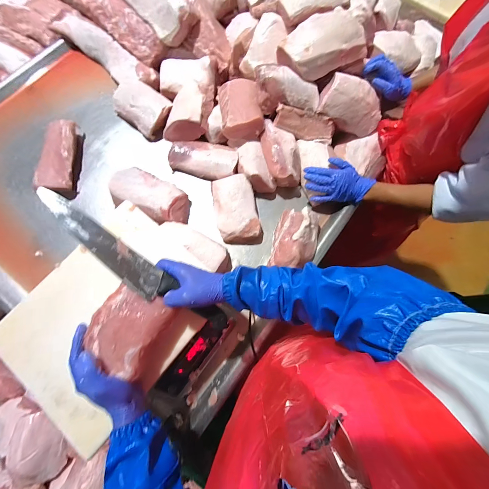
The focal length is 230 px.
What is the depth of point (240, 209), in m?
0.58
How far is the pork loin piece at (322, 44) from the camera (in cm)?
57.5
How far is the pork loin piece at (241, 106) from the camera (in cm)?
64.7
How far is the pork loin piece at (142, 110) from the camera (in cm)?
69.1
